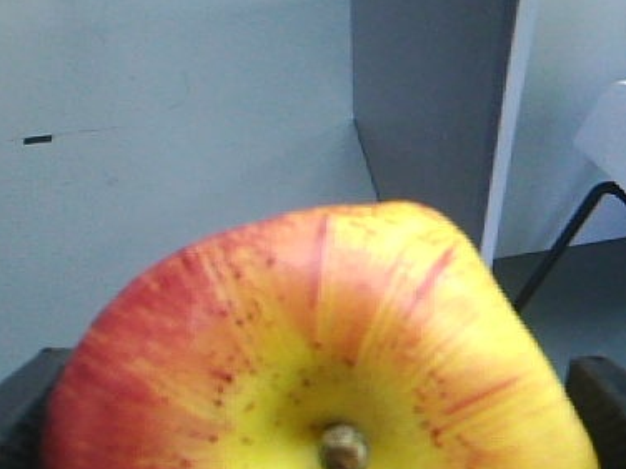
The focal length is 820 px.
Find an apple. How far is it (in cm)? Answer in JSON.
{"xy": [310, 431], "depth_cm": 10.1}
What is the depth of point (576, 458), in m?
0.10
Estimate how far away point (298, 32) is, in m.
2.12
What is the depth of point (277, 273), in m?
0.10
